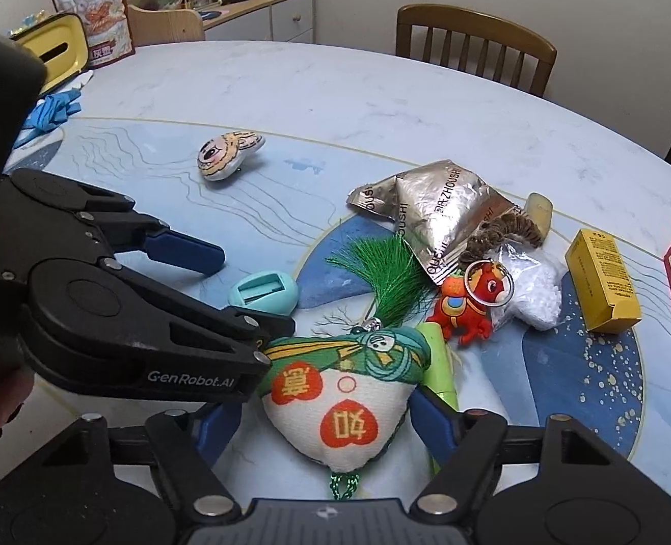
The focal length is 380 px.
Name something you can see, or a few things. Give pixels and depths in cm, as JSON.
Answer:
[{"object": "sharpener", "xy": [263, 294], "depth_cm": 20.1}, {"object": "green tube", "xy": [439, 365], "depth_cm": 18.0}]

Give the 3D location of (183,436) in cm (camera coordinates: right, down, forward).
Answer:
(-3.5, 3.7, 7.6)

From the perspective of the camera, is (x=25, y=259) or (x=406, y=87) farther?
(x=406, y=87)

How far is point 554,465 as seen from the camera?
0.060m

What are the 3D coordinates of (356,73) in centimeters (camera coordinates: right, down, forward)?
(3.0, -26.8, 46.3)

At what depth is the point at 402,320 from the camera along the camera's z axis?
8.45 inches

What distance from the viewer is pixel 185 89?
0.438 m

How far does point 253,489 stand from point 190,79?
0.514 meters

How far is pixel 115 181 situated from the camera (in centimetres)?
30.4

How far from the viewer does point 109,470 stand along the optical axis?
56 mm

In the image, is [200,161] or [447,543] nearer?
[447,543]

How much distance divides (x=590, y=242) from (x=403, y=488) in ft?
0.667

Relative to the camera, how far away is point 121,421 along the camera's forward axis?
168mm

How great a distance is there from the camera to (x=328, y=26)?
1075 mm

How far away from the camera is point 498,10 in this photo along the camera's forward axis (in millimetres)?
856

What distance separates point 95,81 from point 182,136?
0.376 meters

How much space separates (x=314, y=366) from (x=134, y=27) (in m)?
0.838

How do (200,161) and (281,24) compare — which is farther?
(281,24)
